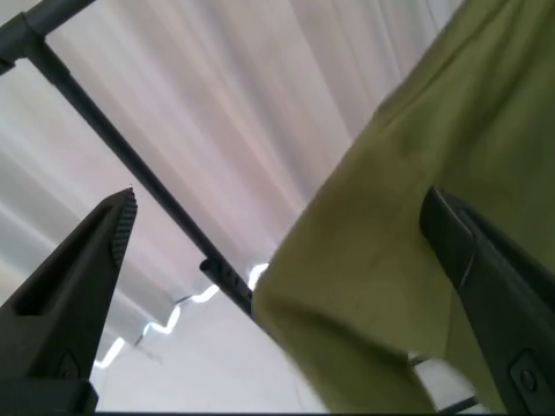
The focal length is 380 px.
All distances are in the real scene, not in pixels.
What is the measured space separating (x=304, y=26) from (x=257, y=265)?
2.856ft

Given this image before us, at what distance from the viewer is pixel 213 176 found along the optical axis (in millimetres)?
1220

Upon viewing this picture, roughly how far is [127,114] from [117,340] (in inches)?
36.78

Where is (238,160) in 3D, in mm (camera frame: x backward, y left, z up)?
(-1210, 126, 155)

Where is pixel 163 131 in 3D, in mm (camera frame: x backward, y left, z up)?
(-1083, 335, 226)

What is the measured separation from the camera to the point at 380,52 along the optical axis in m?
1.115

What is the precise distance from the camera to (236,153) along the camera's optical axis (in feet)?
3.918

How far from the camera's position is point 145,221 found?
121.5 centimetres

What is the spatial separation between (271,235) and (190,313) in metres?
0.478

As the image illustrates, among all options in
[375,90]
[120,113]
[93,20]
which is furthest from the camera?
[375,90]

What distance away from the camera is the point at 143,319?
1.455 m

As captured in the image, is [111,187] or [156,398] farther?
[156,398]

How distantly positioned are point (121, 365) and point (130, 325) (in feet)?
0.605

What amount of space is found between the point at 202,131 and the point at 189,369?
2.787 feet

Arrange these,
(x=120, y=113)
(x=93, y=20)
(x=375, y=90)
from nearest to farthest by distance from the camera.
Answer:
(x=93, y=20), (x=120, y=113), (x=375, y=90)

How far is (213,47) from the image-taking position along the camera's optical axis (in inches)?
38.88

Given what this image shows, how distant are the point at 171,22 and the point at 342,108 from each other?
558mm

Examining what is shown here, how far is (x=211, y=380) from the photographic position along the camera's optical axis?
126.0 cm

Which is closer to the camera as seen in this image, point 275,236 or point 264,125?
point 264,125

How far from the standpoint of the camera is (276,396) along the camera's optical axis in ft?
3.702

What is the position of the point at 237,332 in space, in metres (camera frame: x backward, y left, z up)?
(-1.354, 0.145, -0.452)

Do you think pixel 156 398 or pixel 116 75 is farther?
pixel 156 398

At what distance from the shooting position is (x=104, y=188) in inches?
43.22
